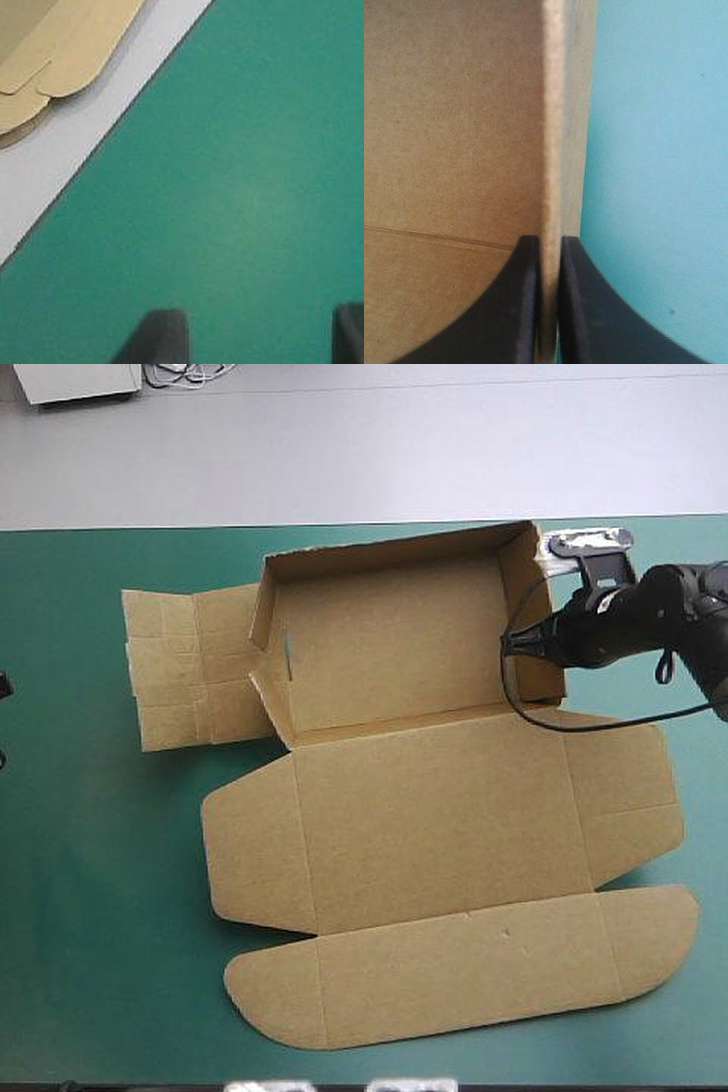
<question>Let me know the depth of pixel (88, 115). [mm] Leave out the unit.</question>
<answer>1291</answer>
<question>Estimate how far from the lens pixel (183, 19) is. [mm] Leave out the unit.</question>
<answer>1386</answer>
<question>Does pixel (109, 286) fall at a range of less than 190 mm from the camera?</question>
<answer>No</answer>
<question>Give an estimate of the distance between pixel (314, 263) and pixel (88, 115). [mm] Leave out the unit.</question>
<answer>1007</answer>
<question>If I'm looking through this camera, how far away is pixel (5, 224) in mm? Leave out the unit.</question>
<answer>1195</answer>
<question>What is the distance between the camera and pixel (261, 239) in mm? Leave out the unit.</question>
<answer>326</answer>
